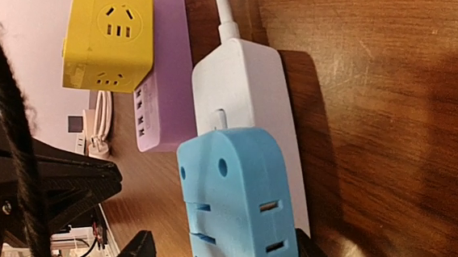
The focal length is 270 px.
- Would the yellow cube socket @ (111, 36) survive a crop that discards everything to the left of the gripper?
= no
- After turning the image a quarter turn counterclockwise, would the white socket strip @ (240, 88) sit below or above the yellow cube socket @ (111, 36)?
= above
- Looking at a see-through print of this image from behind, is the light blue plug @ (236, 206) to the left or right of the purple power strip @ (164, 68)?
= left
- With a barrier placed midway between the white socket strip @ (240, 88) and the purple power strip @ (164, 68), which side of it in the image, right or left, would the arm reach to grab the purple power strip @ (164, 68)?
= left
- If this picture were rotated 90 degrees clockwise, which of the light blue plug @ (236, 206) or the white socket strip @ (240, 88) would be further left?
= the light blue plug
